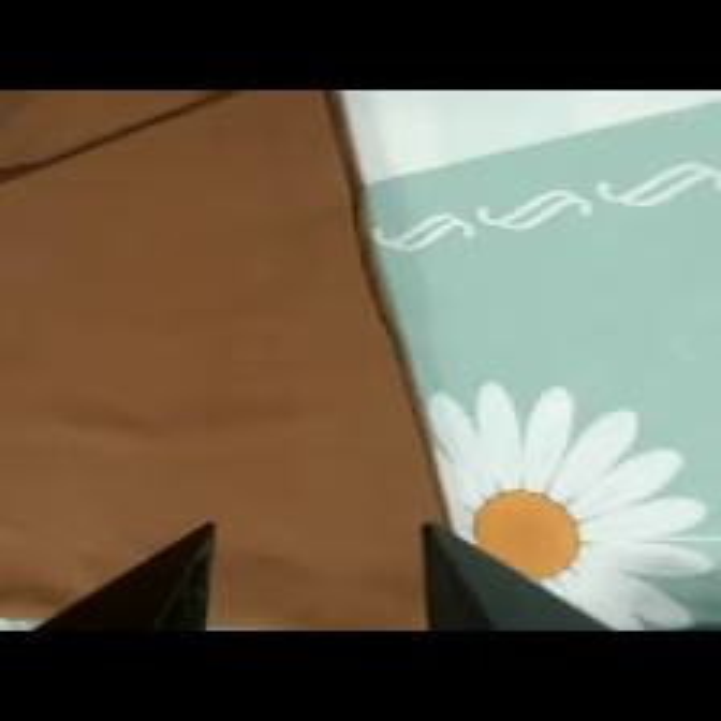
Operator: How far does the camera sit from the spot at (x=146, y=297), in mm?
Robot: 289mm.
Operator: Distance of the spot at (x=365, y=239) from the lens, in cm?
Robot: 24.7cm.
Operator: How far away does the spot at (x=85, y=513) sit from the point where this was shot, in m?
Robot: 0.357m.
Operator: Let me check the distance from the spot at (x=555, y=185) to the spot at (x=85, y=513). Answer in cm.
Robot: 25.8cm.
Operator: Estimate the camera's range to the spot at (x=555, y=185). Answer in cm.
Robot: 21.7cm.
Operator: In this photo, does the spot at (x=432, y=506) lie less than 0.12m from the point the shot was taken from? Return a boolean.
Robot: False
